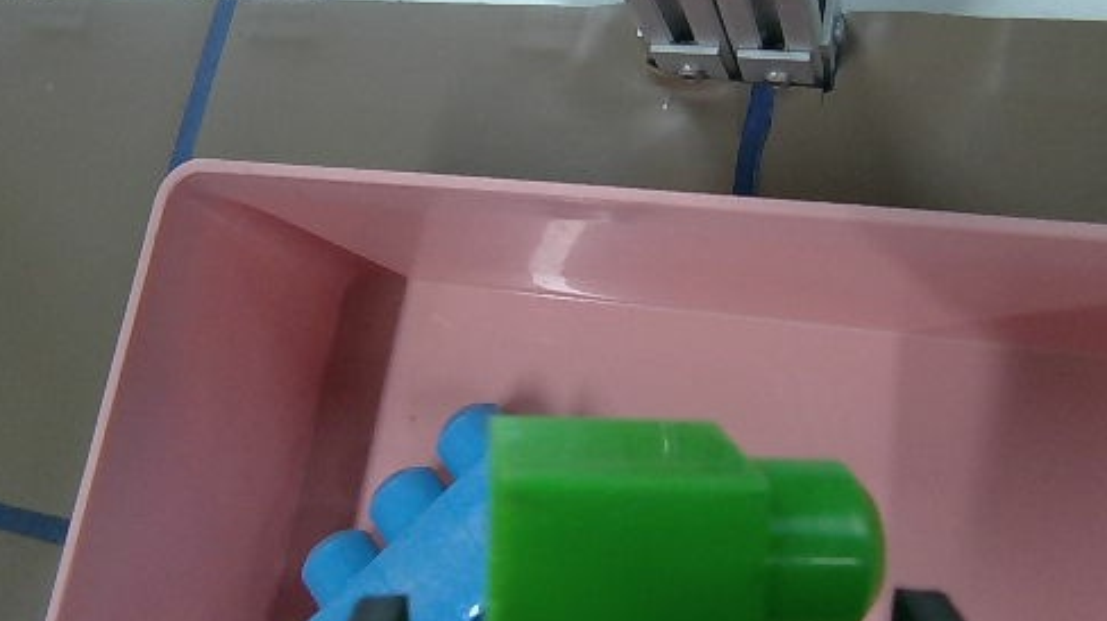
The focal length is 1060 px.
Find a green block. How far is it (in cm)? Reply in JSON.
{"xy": [652, 551], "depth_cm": 13.7}
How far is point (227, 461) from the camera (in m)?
0.36
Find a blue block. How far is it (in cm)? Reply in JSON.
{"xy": [432, 524], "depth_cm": 34.3}
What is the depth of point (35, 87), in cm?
49.9
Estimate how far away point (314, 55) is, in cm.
45.3
